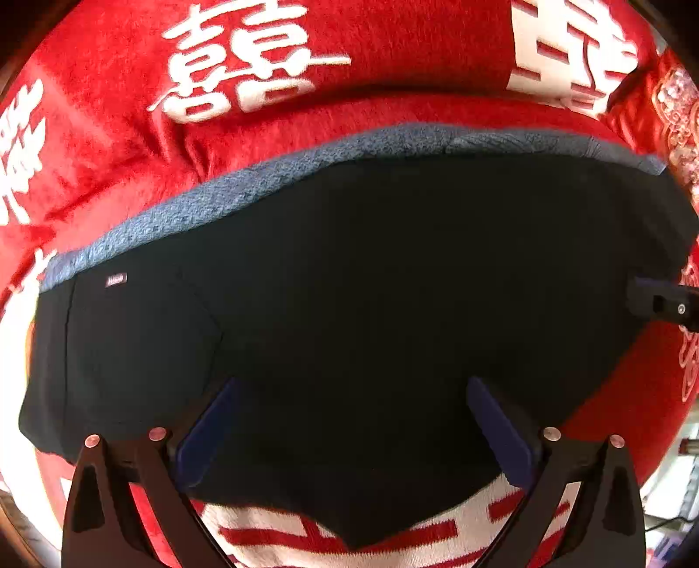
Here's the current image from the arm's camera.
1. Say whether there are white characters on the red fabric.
Yes, there are.
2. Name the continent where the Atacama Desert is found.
The Atacama Desert is in South America.
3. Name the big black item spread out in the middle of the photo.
A pair of pants, it seems.
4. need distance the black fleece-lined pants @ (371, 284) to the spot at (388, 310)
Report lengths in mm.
approx 14 millimeters
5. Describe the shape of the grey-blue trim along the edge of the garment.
It is a long, narrow band that curves in a gentle arch.
